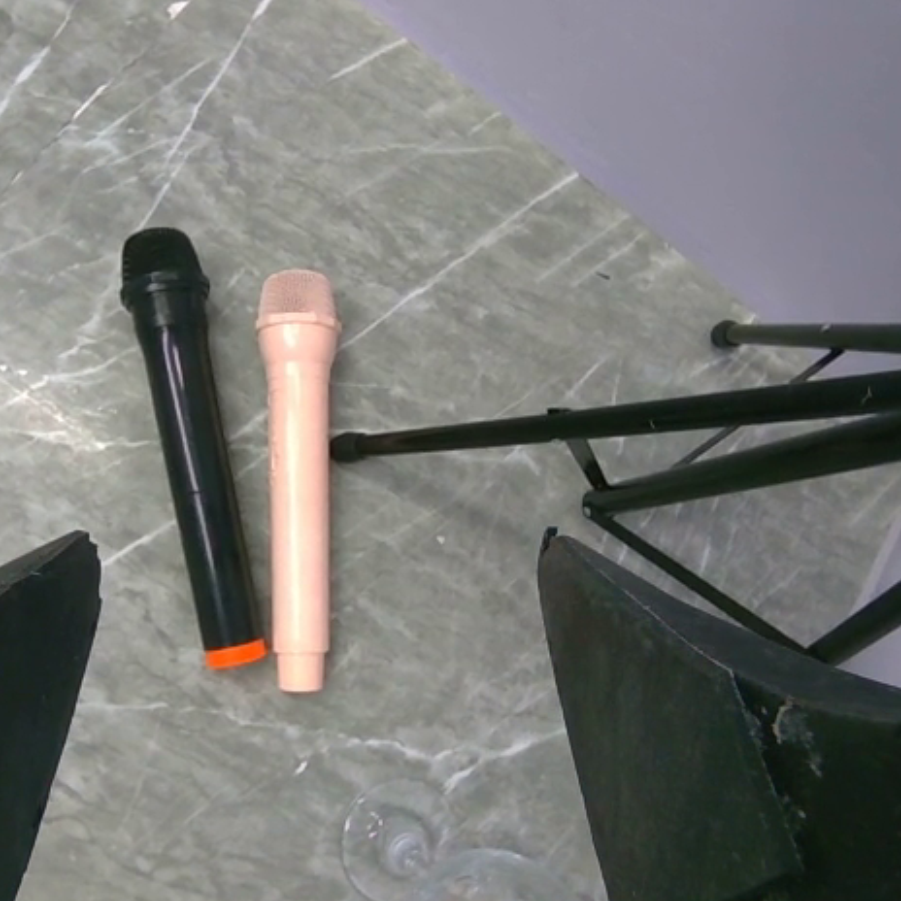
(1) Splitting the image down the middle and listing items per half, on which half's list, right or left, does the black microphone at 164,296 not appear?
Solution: right
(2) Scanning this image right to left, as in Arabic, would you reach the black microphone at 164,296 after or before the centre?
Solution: after
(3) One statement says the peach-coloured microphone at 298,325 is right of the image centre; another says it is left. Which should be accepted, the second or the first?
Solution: the second
